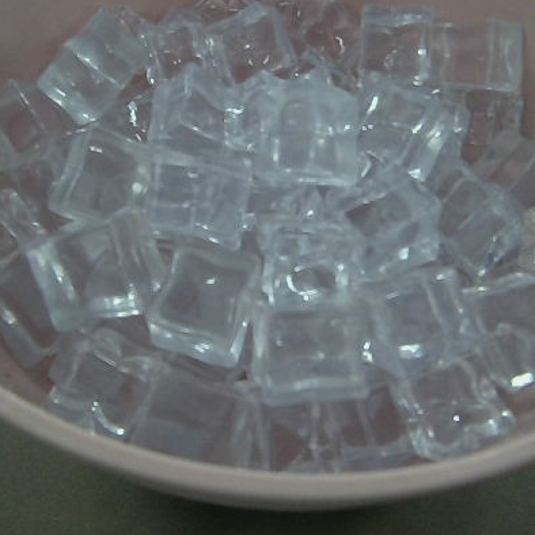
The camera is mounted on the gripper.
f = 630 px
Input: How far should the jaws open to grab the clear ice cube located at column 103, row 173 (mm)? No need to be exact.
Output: roughly 23 millimetres
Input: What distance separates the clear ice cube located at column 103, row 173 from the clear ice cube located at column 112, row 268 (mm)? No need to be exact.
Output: roughly 30 millimetres
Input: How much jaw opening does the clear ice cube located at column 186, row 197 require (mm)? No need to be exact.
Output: roughly 27 millimetres
